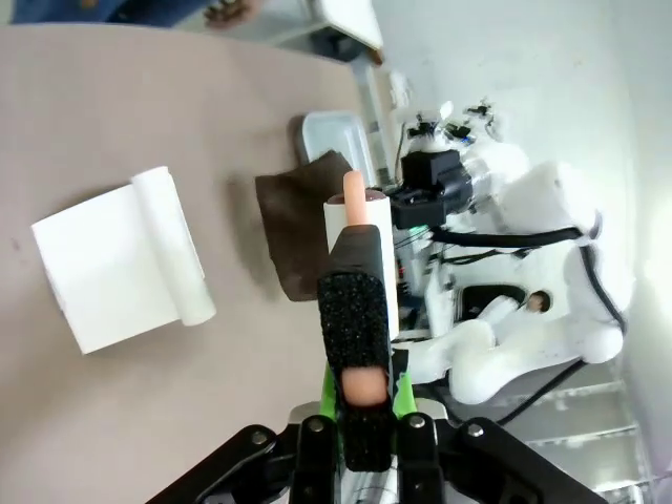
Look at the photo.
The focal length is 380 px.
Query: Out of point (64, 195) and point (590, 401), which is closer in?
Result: point (64, 195)
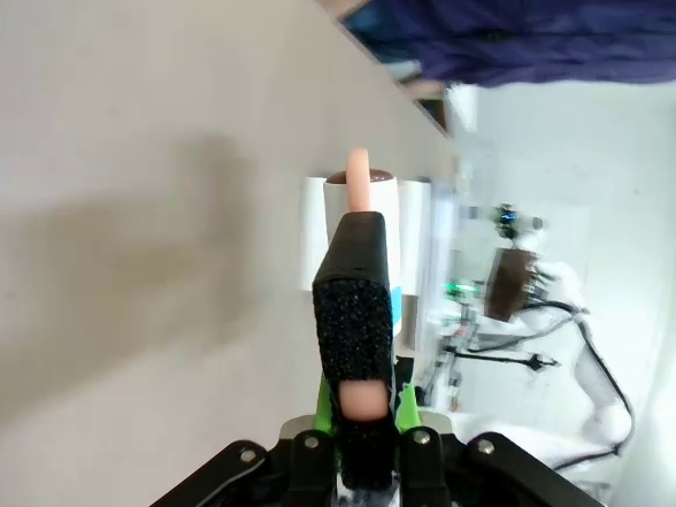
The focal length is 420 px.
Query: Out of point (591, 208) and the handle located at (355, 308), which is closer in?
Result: the handle located at (355, 308)
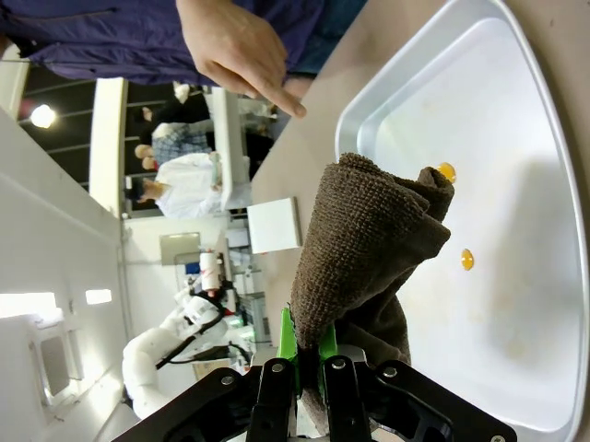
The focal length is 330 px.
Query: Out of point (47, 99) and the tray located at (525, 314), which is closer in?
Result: the tray located at (525, 314)
